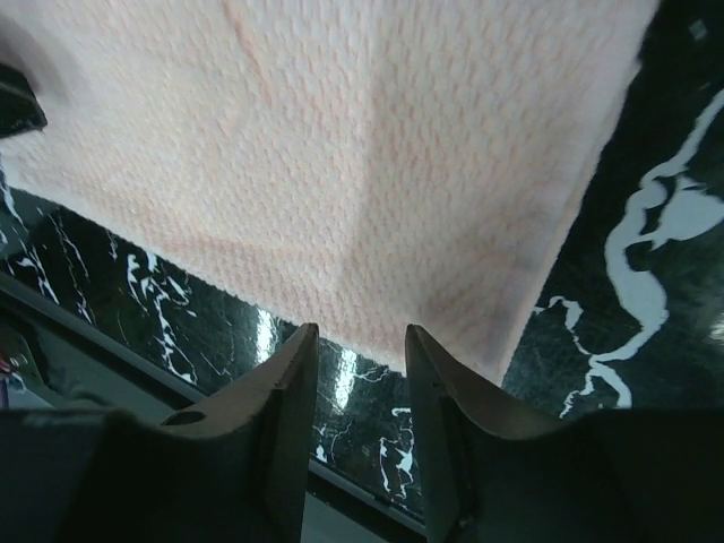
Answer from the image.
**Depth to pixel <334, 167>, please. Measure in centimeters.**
about 14.4 cm

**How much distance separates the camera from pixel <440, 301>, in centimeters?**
about 15.4 cm

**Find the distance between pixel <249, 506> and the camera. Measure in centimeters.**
about 6.3 cm

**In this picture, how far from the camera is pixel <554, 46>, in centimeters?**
about 10.3 cm

